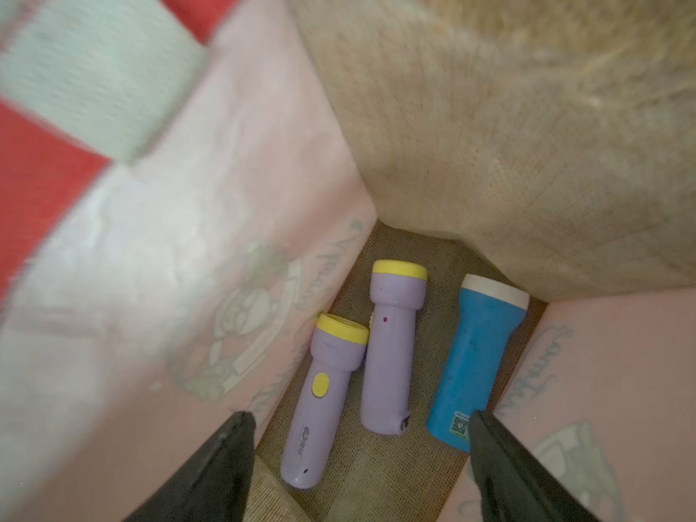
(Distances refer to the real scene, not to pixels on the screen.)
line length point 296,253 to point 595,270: 15.9 centimeters
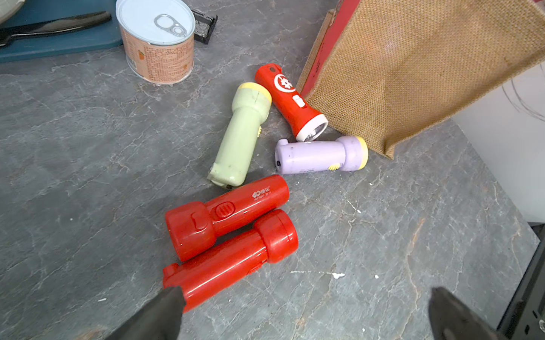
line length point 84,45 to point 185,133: 14.0 centimeters
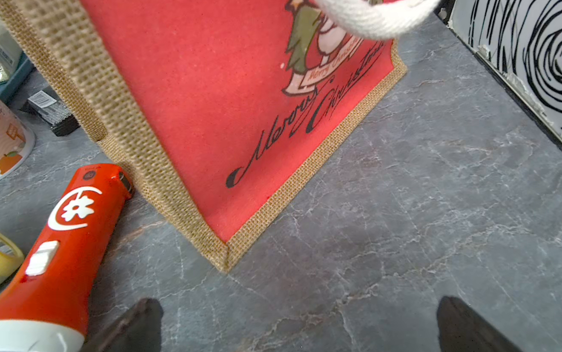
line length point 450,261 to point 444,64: 20.6 centimeters
